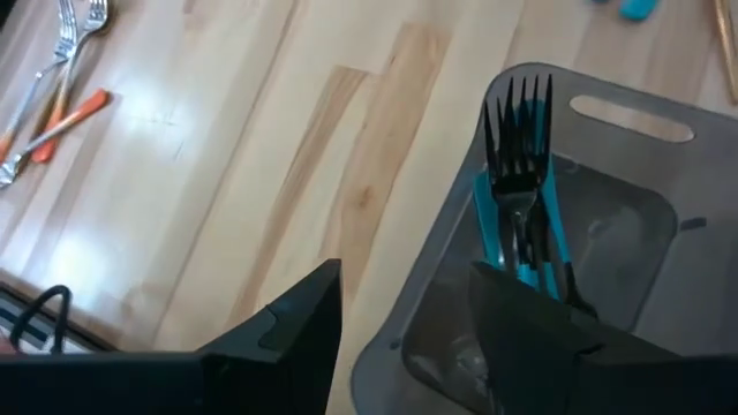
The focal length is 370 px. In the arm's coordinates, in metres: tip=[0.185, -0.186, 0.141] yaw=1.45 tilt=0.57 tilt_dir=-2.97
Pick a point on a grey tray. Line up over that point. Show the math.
Grey tray: at (649, 189)
Spot straight below the gripper: (428, 281)
Error right in the image: about 0.141 m
Error up in the image: about 0.055 m
Image right, in the arm's axes = (cos(yaw), sin(yaw)) = (cos(1.45), sin(1.45)) = (0.121, 0.993)
Image up, in the arm's axes = (-sin(yaw), cos(yaw)) = (-0.993, 0.121)
Move = error right * image right + error up * image up = 0.141 * (0.121, 0.993) + 0.055 * (-0.993, 0.121) = (-0.038, 0.147) m
Goal = tip + move = (0.185, -0.186) + (-0.038, 0.147) = (0.147, -0.039) m
Distance to move = sqrt((-0.038)^2 + 0.147^2) = 0.152 m
Lined up already (within 0.02 m)? 0.152 >= 0.02, so no
